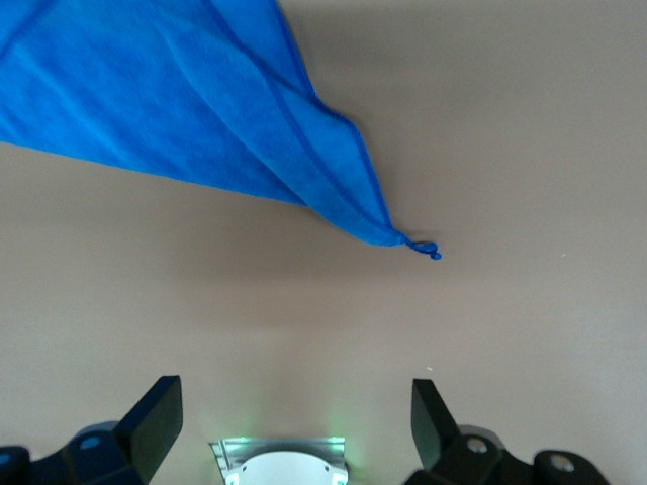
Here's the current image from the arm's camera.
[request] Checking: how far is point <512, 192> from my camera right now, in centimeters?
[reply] Close to 32.8 centimeters.
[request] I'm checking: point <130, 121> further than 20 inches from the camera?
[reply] No
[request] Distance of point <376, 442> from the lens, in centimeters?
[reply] Looks like 56.1 centimeters.
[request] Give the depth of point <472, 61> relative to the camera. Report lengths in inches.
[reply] I'd estimate 10.6 inches.
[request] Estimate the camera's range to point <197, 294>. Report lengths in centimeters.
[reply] Around 39.4 centimeters.
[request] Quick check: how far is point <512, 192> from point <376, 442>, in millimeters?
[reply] Roughly 412 millimeters in a straight line.
